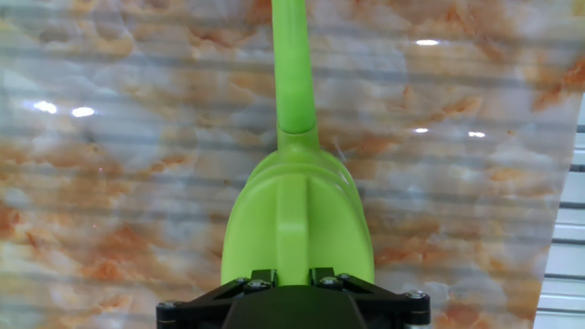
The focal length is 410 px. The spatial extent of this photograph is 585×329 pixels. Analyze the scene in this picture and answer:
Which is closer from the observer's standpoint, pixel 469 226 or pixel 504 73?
pixel 504 73

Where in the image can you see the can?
(297,219)

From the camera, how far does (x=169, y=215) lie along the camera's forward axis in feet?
1.468

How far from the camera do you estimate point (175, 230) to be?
17.72 inches

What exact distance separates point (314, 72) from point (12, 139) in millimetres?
327

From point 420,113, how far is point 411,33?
78 millimetres

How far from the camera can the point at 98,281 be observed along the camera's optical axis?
464mm

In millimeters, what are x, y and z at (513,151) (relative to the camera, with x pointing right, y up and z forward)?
(221, 20, 422)

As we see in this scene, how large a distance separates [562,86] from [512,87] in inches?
1.95

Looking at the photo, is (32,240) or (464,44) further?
(32,240)

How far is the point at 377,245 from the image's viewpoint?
1.463ft

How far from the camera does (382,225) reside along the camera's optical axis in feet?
1.449

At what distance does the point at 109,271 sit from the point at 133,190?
0.099m

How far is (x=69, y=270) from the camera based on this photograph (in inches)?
18.21

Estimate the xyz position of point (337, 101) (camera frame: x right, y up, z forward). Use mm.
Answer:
(42, 70, 419)

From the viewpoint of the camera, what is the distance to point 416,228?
17.36 inches

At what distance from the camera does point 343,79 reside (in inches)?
16.31

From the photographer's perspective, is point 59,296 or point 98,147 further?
point 59,296
